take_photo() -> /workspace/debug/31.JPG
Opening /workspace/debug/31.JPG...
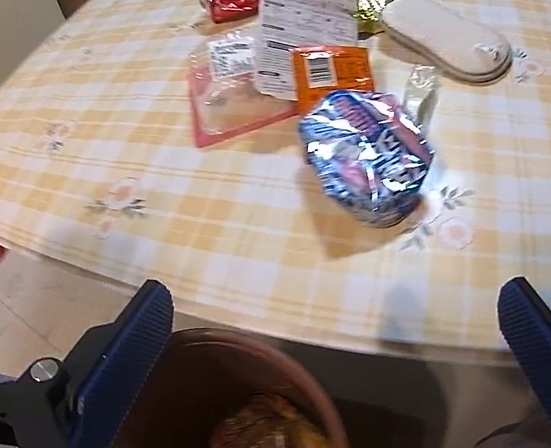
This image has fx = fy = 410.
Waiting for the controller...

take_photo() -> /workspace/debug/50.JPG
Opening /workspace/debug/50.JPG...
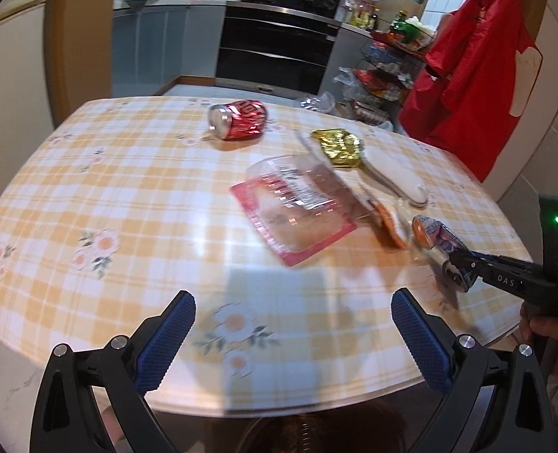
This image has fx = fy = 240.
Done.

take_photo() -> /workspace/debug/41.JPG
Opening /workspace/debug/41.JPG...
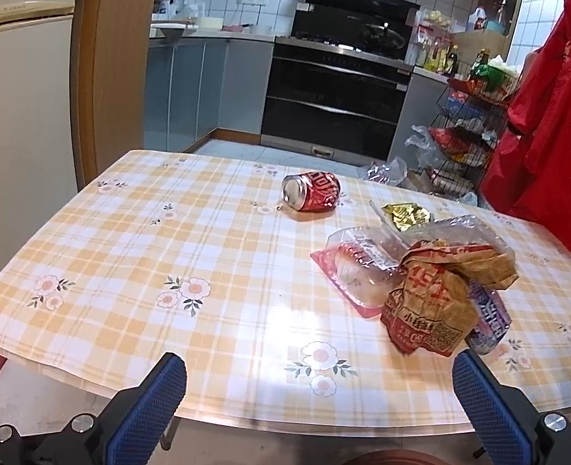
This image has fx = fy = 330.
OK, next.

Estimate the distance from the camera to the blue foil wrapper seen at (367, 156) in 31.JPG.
297mm
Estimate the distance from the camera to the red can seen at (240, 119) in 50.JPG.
379mm
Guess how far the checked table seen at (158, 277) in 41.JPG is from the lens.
402mm
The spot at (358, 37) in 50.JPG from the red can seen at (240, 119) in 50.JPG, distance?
1764mm
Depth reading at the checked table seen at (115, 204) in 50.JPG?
264mm
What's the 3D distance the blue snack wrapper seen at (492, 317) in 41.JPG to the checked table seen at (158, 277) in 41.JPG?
439mm
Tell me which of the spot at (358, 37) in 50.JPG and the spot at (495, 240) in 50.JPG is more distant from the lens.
the spot at (358, 37) in 50.JPG
